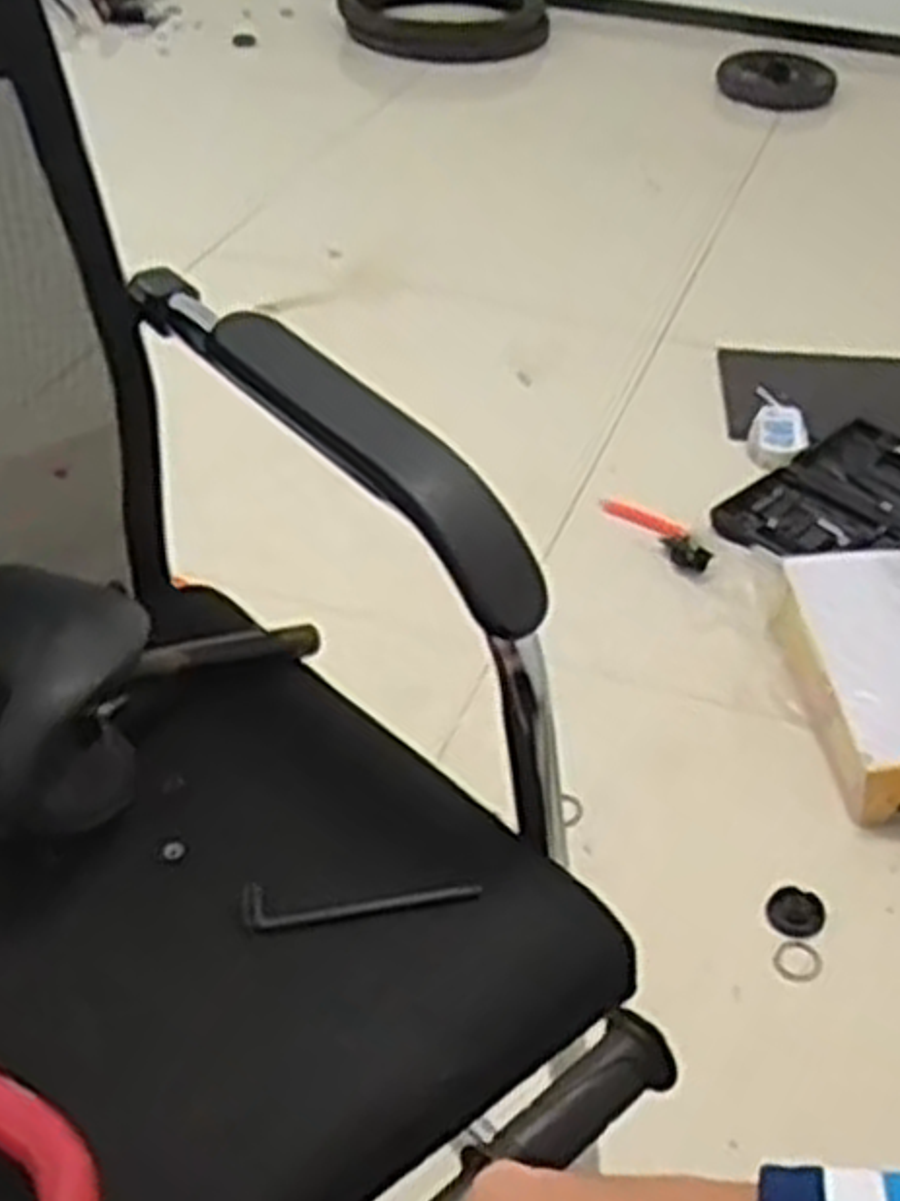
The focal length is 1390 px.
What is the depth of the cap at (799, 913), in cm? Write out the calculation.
Opposite edges: (764, 913), (826, 913)
True size ≈ 5.9 cm
Size in pixels = 826 - 764 = 62 px
Distance = focal length * true size / size in pixels = 1390 * 5.9 / 62 = 132.3 cm
